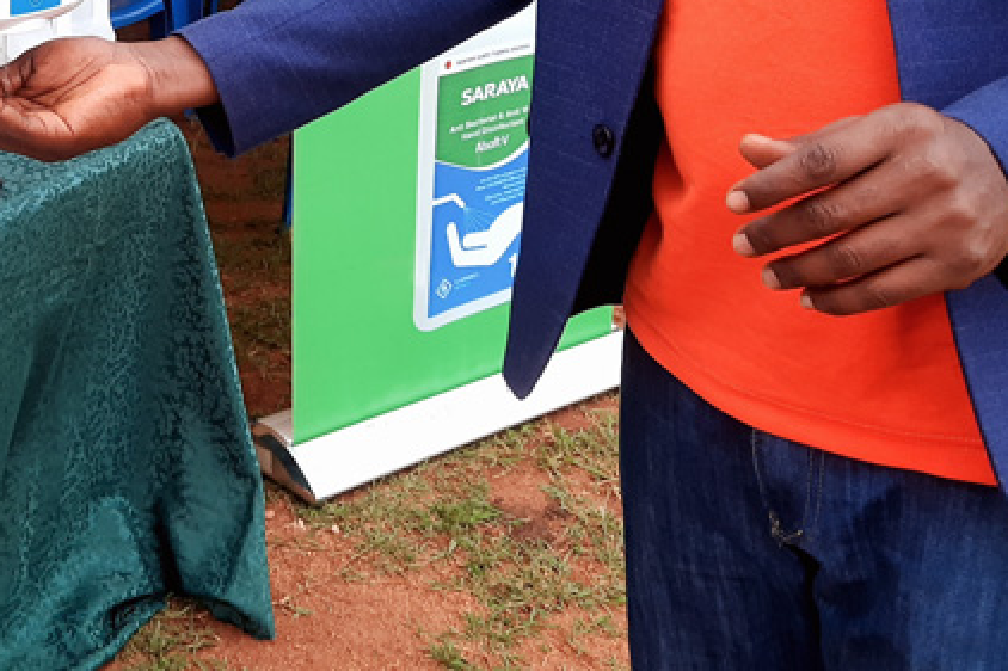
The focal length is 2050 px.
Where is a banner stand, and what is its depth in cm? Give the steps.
Pixel: (426, 423)
Opposite edges: (263, 471), (622, 361)
Span in the image = sqrt((622 - 263)^2 + (471 - 361)^2) = 375 px
True span: about 72.1 cm
Depth = focal length * true span / span in the image = 2050 * 72.1 / 375 = 394.1 cm
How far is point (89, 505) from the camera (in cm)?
324.1
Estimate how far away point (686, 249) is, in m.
1.956
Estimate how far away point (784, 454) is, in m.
1.907
